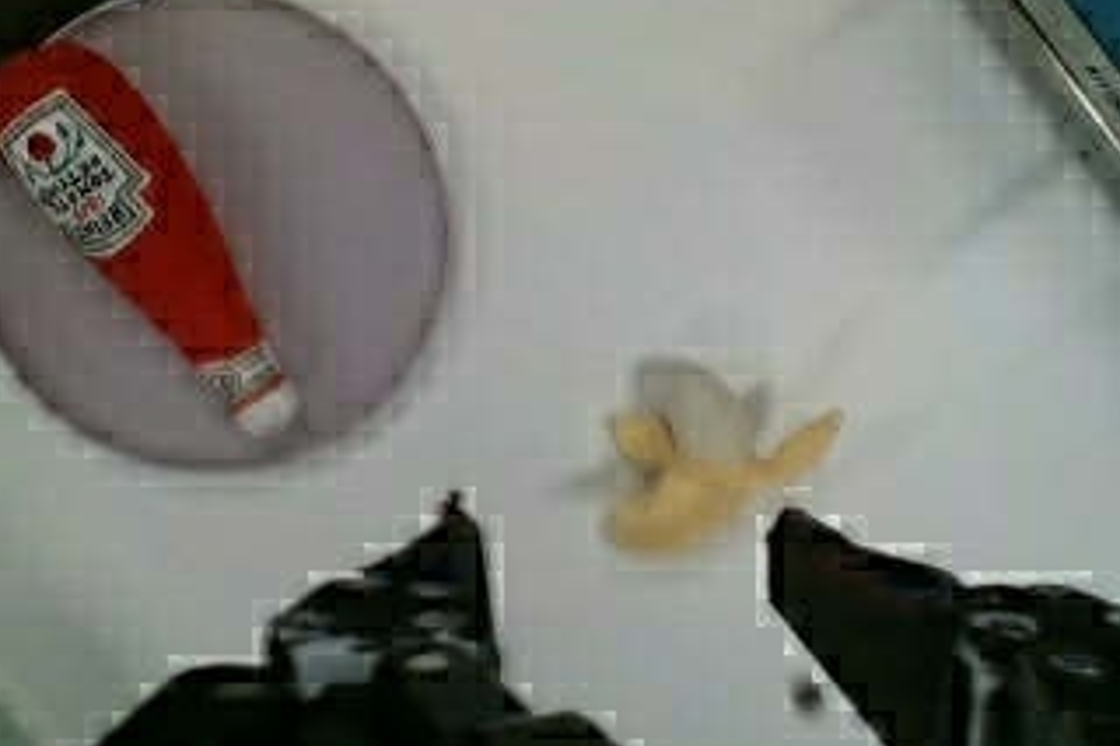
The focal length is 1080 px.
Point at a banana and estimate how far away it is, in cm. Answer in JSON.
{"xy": [701, 467], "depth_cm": 52.9}
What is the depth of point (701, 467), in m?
0.53
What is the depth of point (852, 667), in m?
0.16
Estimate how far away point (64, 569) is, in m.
0.54
